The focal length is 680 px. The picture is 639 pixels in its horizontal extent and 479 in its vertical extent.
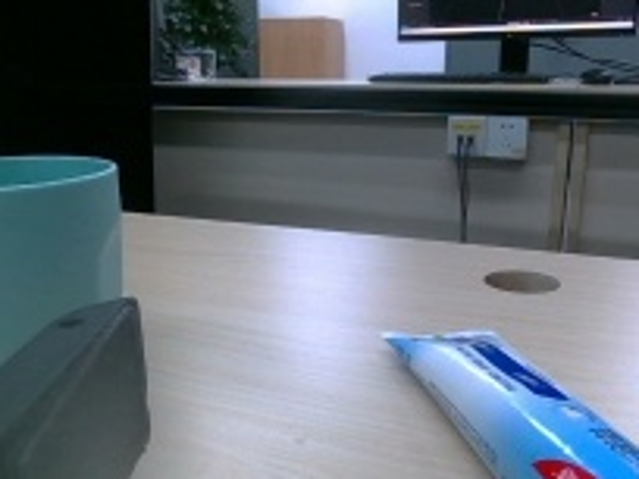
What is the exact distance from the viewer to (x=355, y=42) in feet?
8.919

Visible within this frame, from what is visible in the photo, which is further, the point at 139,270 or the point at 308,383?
the point at 139,270

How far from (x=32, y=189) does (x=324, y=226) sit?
1402 mm

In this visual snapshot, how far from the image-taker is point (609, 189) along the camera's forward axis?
1.369m

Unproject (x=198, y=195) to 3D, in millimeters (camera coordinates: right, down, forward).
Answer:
(-298, -107, 1725)

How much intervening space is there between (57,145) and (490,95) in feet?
2.896

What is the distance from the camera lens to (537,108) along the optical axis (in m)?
1.196

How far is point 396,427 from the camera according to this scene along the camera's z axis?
26.0cm

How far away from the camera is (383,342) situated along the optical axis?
34.5 centimetres

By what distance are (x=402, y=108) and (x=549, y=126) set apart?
0.309 meters

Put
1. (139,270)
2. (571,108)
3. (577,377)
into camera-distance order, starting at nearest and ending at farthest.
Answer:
(577,377), (139,270), (571,108)

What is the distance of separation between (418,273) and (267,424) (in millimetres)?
215

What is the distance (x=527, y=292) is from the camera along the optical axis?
41.8 cm

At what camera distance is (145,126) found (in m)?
1.611

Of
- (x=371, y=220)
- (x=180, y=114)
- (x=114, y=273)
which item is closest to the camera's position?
(x=114, y=273)

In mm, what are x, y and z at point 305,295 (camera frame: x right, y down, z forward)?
(-8, 35, 419)

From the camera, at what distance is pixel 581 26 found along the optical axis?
5.346ft

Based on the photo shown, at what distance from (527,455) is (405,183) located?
134.1 centimetres

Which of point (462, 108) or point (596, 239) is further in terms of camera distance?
point (596, 239)

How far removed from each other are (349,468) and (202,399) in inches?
3.25

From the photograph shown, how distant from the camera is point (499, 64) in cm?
182.8

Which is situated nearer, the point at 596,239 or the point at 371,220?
the point at 596,239

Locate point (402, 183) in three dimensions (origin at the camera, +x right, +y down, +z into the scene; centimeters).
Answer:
(18.6, -12.3, 151.6)
